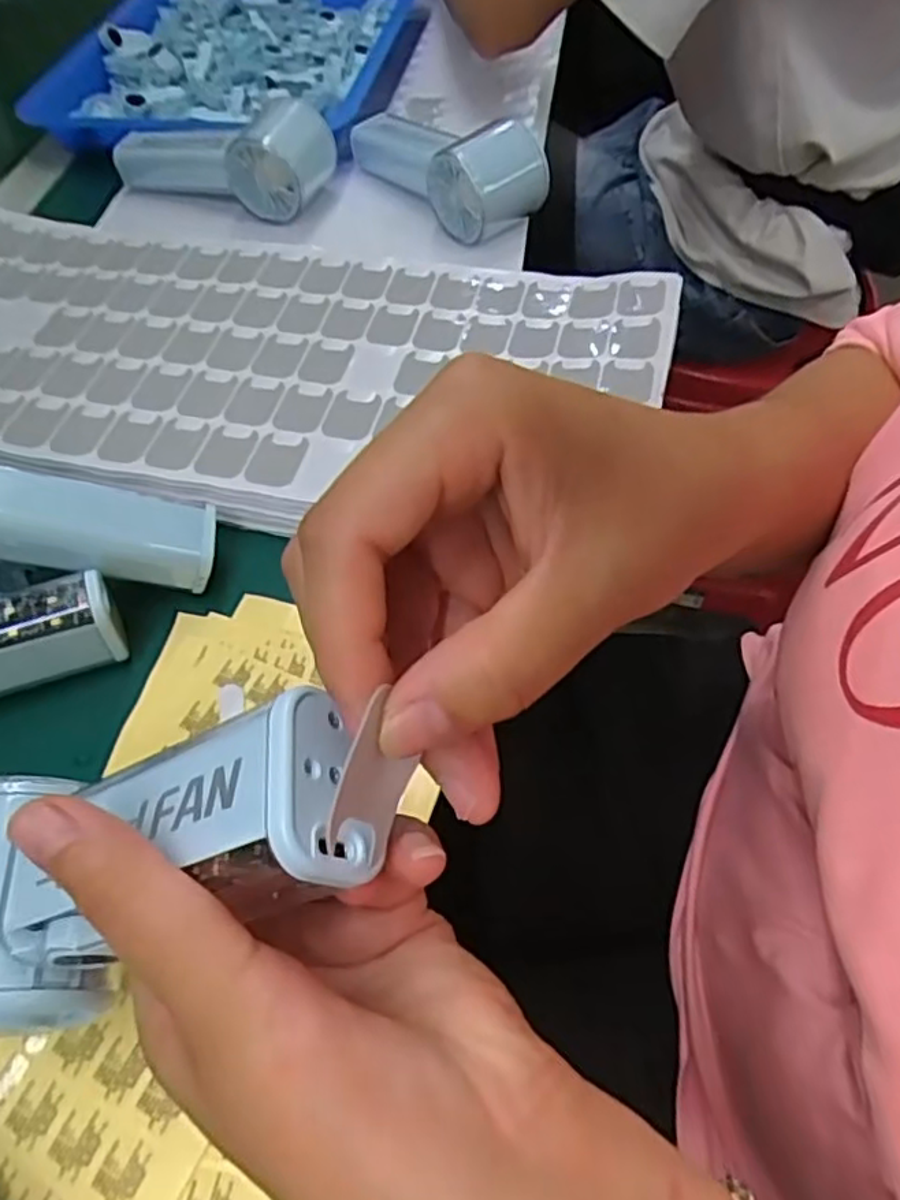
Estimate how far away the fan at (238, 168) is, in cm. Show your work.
Endpoints: (126, 187), (334, 137)
True span ~ 14.8 cm
Apparent span = sqrt((334 - 126)**2 + (187 - 137)**2) = 214 px
Focal length ~ 780 px
Depth = focal length * true span / apparent span = 780 * 14.8 / 214 = 53.9 cm
